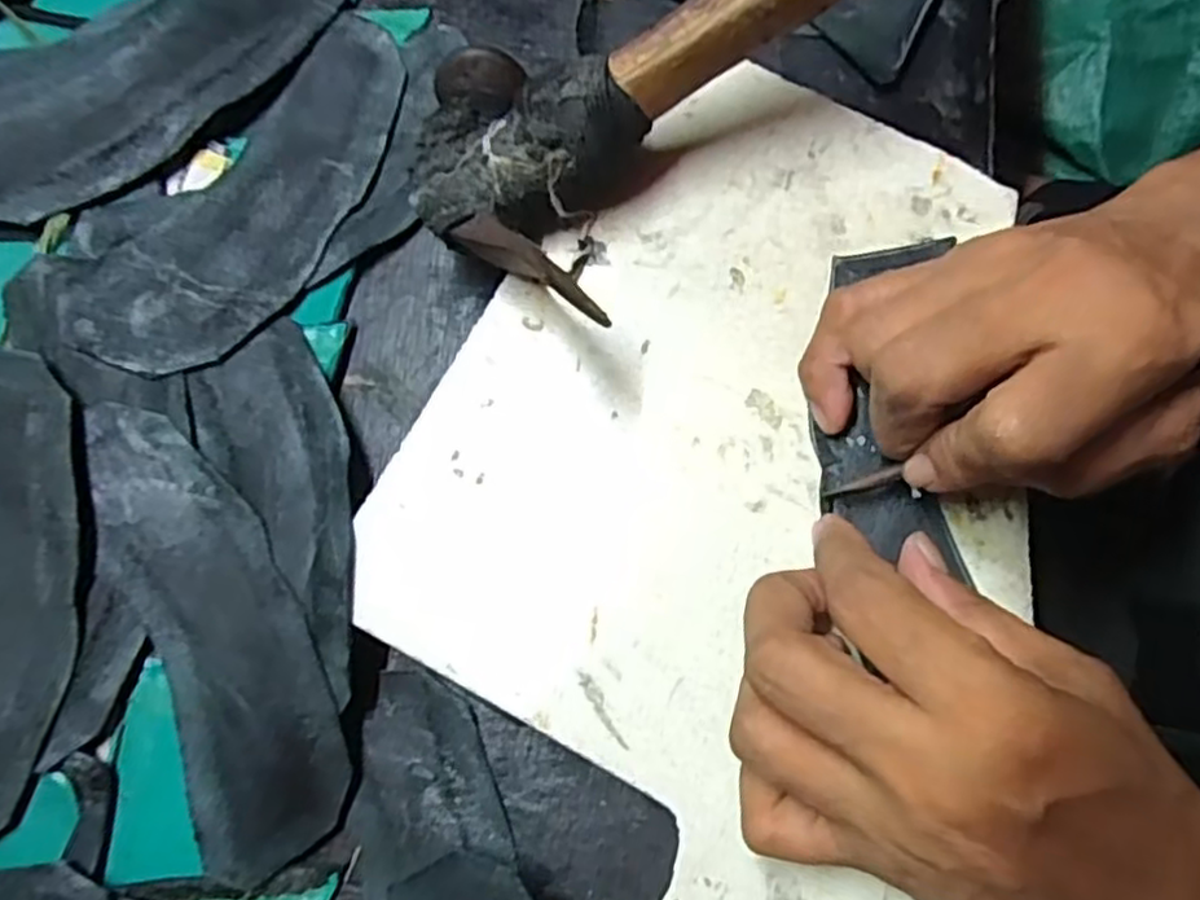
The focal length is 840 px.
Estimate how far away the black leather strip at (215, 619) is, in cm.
25.7
